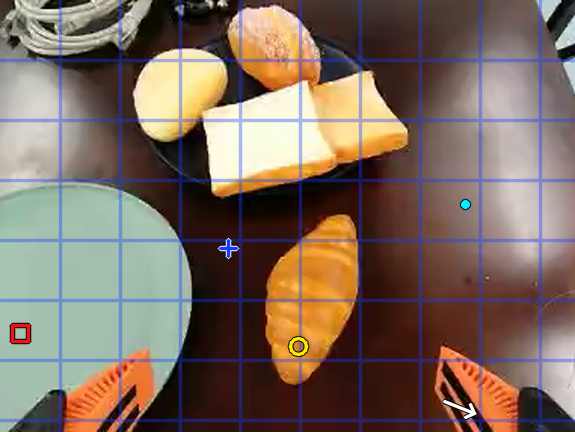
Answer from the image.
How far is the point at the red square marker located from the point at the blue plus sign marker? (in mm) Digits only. 178
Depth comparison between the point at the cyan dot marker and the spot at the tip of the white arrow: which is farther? point at the cyan dot marker
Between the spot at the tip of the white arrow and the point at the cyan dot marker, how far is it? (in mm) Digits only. 254
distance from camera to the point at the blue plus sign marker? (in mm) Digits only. 324
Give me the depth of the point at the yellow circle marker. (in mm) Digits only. 238
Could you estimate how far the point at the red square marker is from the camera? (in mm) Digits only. 275
